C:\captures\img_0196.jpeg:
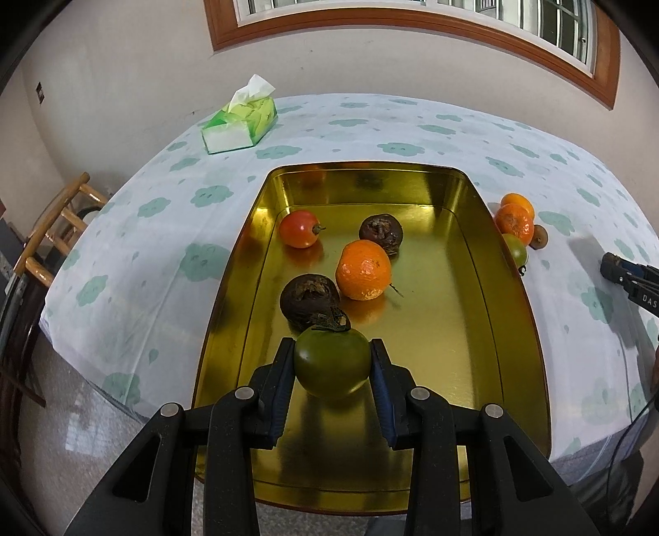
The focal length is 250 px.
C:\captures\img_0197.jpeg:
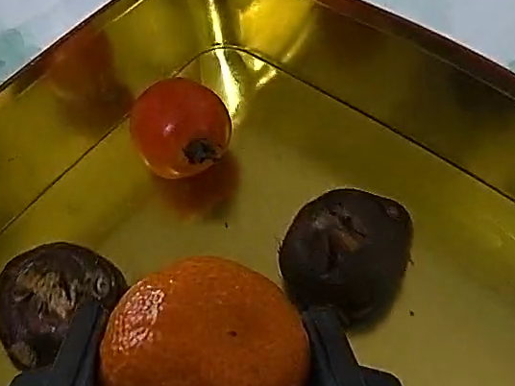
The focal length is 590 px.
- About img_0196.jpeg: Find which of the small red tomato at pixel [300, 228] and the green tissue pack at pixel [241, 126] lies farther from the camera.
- The green tissue pack.
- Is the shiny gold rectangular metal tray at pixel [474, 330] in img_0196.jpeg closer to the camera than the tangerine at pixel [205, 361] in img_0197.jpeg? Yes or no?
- No.
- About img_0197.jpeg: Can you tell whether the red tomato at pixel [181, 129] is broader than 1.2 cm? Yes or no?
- Yes.
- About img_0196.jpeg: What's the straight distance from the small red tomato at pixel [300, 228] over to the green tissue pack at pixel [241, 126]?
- 26.6 cm.
